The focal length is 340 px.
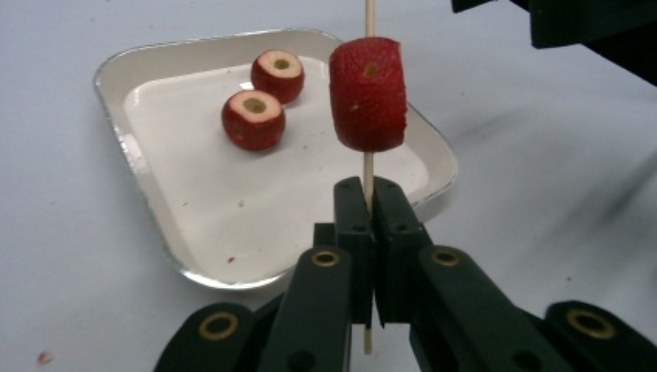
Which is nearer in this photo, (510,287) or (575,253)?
(510,287)

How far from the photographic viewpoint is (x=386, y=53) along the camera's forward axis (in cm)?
7.1

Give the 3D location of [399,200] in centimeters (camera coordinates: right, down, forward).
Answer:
(1.8, 0.4, 8.6)

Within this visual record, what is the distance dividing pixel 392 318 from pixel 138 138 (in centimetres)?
14.9

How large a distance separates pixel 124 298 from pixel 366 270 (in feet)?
0.316

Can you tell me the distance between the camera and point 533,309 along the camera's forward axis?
0.508 ft

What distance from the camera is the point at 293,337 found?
0.050 m

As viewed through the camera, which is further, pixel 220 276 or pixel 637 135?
pixel 637 135

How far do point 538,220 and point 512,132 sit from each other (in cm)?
7.8

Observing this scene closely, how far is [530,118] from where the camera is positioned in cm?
26.0

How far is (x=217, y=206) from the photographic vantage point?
15.0 cm

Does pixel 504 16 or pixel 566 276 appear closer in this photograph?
pixel 566 276

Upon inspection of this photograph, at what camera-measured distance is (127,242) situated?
0.133 m

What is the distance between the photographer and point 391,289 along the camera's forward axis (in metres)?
0.074

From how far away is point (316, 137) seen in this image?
190 millimetres

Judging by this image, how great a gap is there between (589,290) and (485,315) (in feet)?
0.532

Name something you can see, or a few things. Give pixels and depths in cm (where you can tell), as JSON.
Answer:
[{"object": "thin wooden skewer", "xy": [369, 166]}, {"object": "tray", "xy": [202, 202], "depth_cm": 14.9}]

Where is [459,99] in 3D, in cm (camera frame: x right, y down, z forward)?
(9.9, -6.6, 25.5)
